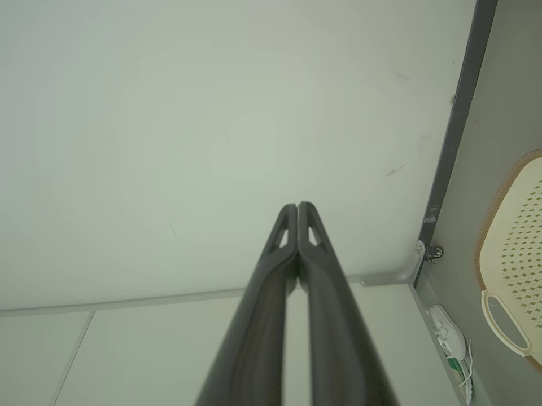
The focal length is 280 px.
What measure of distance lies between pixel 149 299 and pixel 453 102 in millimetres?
1148

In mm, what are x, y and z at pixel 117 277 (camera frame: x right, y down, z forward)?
(-523, 253, 970)

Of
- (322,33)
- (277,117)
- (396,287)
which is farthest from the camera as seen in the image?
(396,287)

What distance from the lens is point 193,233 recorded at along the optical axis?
0.869m

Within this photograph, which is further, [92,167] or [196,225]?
[196,225]

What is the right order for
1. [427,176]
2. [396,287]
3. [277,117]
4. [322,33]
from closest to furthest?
[322,33]
[277,117]
[427,176]
[396,287]

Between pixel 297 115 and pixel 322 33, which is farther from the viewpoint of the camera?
pixel 297 115

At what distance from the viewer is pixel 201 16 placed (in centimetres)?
53.3

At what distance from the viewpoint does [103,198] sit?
0.774 meters

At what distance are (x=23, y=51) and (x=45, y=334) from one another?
2.905 feet

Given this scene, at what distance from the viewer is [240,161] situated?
0.732 m

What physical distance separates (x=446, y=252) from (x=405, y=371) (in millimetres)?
380

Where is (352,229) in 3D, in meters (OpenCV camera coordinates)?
(0.264, 0.085, 0.900)

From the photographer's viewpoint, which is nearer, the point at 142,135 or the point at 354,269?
the point at 142,135

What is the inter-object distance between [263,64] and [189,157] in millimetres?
289

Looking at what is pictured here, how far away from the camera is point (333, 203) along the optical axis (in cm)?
83.1

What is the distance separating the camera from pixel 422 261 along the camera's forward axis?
99.0cm

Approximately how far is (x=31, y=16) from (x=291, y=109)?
0.534 metres

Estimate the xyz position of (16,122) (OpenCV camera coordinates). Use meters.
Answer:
(-0.580, -0.183, 0.635)

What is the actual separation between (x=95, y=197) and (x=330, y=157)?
644 mm

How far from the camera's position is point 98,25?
1.746 ft

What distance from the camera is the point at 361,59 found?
1.942 ft

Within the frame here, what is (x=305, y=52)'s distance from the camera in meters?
0.580
